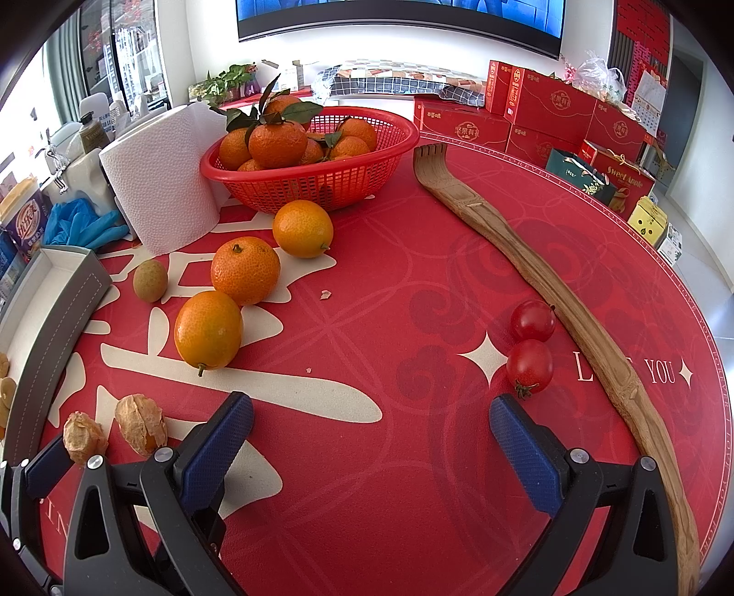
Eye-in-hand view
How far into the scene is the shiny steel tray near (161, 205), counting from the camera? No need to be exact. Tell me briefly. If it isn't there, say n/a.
n/a
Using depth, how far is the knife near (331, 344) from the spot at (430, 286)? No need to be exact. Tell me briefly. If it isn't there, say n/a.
n/a
